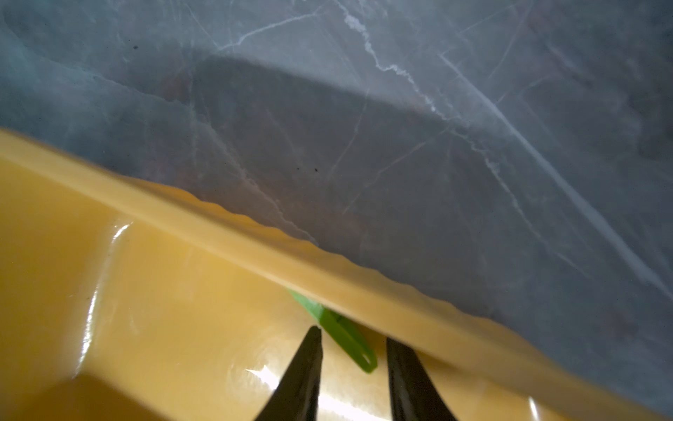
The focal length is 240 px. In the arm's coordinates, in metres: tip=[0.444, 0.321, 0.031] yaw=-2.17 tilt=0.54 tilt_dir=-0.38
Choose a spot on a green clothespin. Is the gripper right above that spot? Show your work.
Green clothespin: at (335, 323)
Going straight down, the gripper lands at: (348, 333)
Gap right in the picture ≈ -0.005 m
Gap up in the picture ≈ 0.004 m
Picture right, in the arm's axes = (cos(yaw), sin(yaw)) = (cos(-2.17), sin(-2.17)) = (-0.564, -0.826)
Picture up, in the arm's axes = (-sin(yaw), cos(yaw)) = (0.826, -0.564)
Move = gap right · picture right + gap up · picture up = -0.005 · (-0.564, -0.826) + 0.004 · (0.826, -0.564) = (0.006, 0.002) m
Target = tip + move = (0.444, 0.321) + (0.006, 0.002) = (0.450, 0.323) m
Length of the move = √(0.006² + 0.002²) = 0.006 m
Lined up (within 0.02 m)? 0.006 < 0.02, so yes
